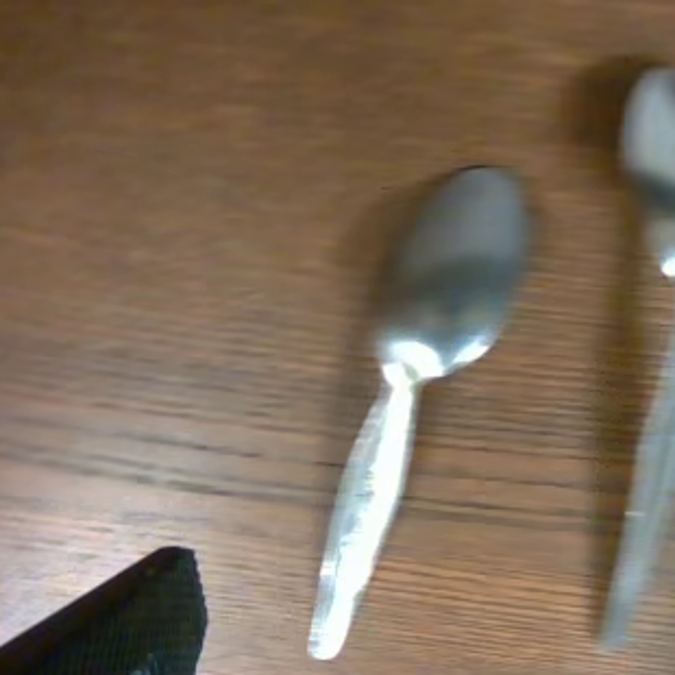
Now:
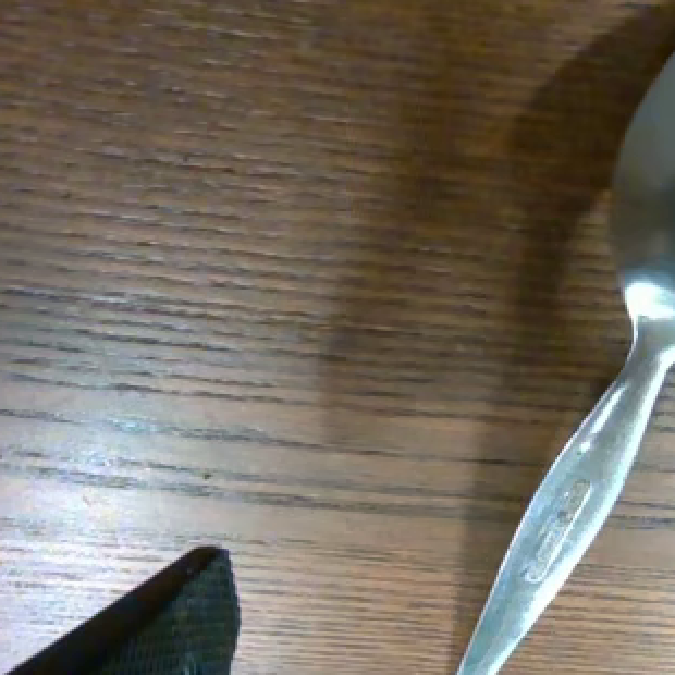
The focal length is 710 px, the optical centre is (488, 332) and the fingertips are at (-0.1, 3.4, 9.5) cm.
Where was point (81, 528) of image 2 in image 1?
[63, 505]
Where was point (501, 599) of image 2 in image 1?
[333, 570]
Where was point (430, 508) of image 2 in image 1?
[290, 498]
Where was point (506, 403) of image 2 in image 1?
[336, 424]
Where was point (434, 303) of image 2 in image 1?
[289, 356]
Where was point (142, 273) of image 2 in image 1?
[115, 332]
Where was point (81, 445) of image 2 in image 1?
[70, 445]
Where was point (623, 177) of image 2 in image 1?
[393, 278]
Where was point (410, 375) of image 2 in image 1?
[275, 402]
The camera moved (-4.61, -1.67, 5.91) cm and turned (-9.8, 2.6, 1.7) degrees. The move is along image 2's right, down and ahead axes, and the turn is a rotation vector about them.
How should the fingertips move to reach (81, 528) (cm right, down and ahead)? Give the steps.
Same point in image 1: (63, 505)
Lens distortion: small
Corrected for the turn = (63, 505) rotated by (9.8, -2.6, -1.7) degrees = (34, 396)
Parallax in y = 396 - 528 = -132 px
Pixels from centre = 396 - 332 = 64 px
Depth = (focal length * move down - pixels from centre * move ahead) / parallax = (710 * (-1.67) - 64 * 5.91) / (-132) = (-1185.7 - 378.24) / (-132) = -1563.94 / (-132) = 11.8 cm
Right of the camera = (x - centre x) * depth / focal length = (81 - 488) * 11.8 / 710 = -6.8 cm
Down from the camera = (y - centre y) * depth / focal length = (528 - 332) * 11.8 / 710 = 3.3 cm
Offset = (right, down, depth) - fingertips = (-6.8, 3.3, 11.8) - (-0.1, 3.4, 9.5) = (-6.7, -0.1, 2.3) cm
Would closing now pinch that exact spot? no
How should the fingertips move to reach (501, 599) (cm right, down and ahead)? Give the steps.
Same point in image 1: (333, 570)
Lens distortion: small
Corrected for the turn = (333, 570) rotated by (9.8, -2.6, -1.7) degrees = (311, 448)
Parallax in x = 311 - 501 = -190 px
Pixels from centre = 311 - 488 = -177 px
Depth = (focal length * move right - pixels from centre * move ahead) / parallax = (710 * (-4.61) - (-177) * 5.91) / (-190) = (-3273.1 - (-1046.07)) / (-190) = -2227.03 / (-190) = 11.7 cm
Right of the camera = (x - centre x) * depth / focal length = (501 - 488) * 11.7 / 710 = 0.2 cm
Down from the camera = (y - centre y) * depth / focal length = (599 - 332) * 11.7 / 710 = 4.4 cm
Offset = (right, down, depth) - fingertips = (0.2, 4.4, 11.7) - (-0.1, 3.4, 9.5) = (0.3, 1.0, 2.2) cm
Would closing now pinch that exact spot? no
